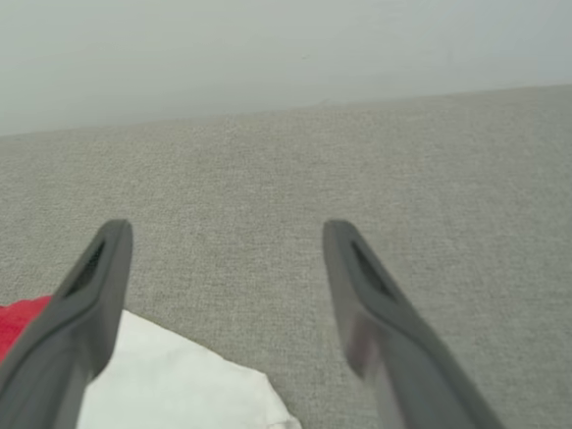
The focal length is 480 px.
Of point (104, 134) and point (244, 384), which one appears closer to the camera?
point (244, 384)

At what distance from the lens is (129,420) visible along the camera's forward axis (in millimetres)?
215

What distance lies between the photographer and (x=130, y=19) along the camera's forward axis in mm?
554

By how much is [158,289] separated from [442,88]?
47.2 cm

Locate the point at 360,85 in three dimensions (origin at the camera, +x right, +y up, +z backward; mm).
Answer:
(91, 161, -610)

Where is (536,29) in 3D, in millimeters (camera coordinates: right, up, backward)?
(279, 208, -567)

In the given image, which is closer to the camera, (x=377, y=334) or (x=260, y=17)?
(x=377, y=334)

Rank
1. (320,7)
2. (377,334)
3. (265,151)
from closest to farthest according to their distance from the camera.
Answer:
(377,334)
(265,151)
(320,7)

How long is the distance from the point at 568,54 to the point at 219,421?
22.91 inches

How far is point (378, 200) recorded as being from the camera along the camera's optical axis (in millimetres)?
324

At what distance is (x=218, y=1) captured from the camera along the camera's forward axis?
1.780 feet

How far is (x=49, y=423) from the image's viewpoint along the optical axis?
62 mm

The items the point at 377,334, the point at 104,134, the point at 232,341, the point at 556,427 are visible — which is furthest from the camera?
the point at 104,134

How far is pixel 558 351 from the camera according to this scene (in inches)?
9.39

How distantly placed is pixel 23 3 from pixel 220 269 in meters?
0.48

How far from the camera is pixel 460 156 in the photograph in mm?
357

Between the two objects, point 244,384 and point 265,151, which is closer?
point 244,384

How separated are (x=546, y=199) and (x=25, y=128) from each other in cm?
64.4

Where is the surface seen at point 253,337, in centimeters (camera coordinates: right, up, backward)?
(-1.7, -6.4, -25.0)

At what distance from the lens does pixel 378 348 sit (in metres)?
0.08

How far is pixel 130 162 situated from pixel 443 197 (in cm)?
24.6

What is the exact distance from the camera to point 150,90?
0.61m

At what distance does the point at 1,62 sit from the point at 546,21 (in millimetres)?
665
